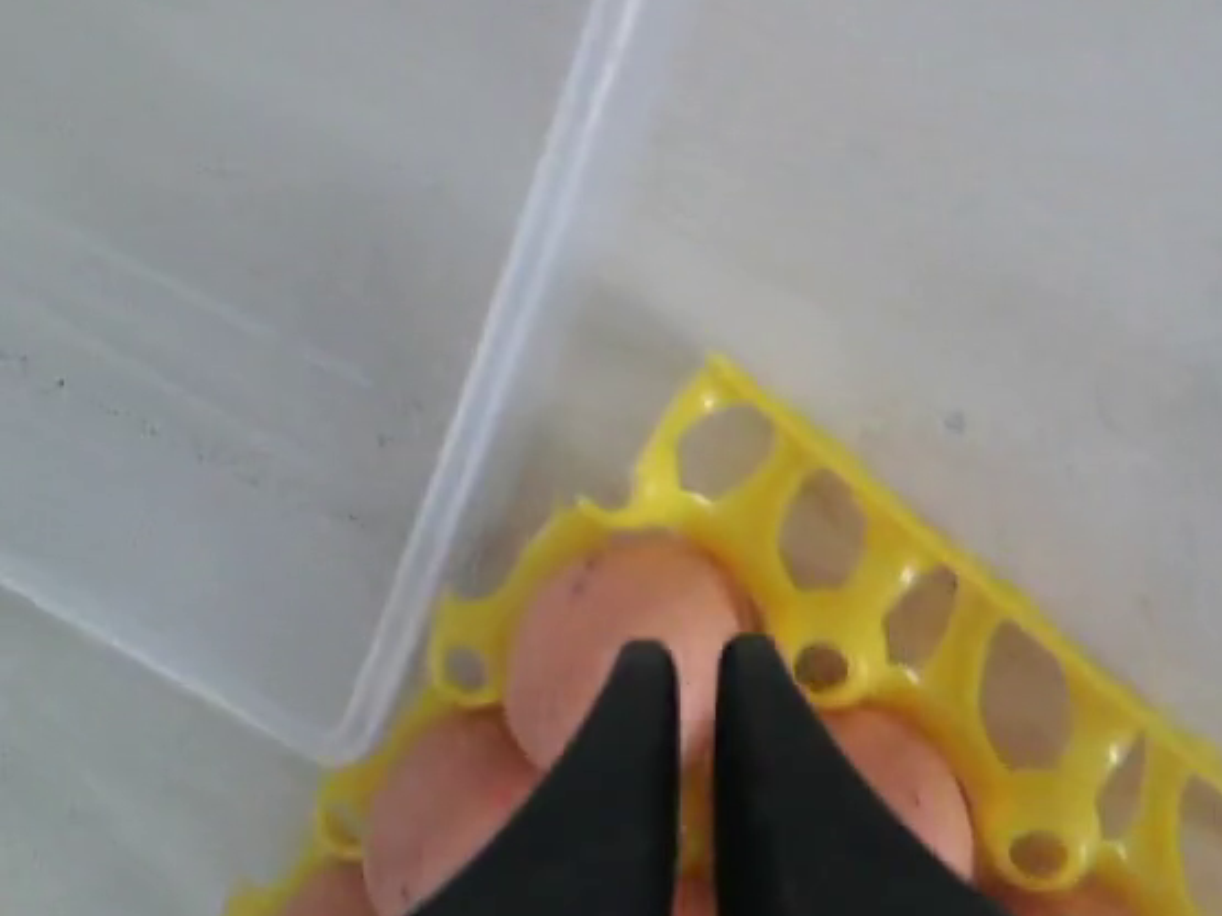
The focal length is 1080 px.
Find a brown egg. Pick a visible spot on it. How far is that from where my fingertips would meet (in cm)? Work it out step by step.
Where the fingertips would meet: pixel (696, 717), depth ≈ 12.0 cm
Brown egg: pixel (456, 782), depth ≈ 19.3 cm
Forward = object depth - fingertip depth = 19.3 - 12.0 = 7.3 cm
Right of the fingertips ≈ -4.3 cm
Down from the fingertips ≈ 3.1 cm
Distance = √(forward² + right² + down²) = √(7.3² + (-4.3)² + 3.1²) = 9.0 cm
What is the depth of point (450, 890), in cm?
7.1
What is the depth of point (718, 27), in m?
0.214
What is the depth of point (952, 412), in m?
0.221
